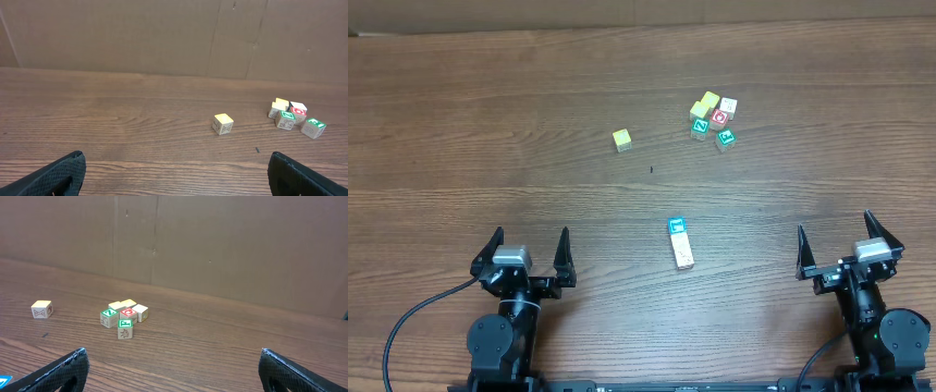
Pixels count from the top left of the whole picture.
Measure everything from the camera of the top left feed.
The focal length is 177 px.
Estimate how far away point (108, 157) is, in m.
0.299
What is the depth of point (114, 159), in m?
0.298
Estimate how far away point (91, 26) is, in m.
0.550
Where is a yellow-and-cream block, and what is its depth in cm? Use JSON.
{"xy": [223, 123], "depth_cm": 35.7}
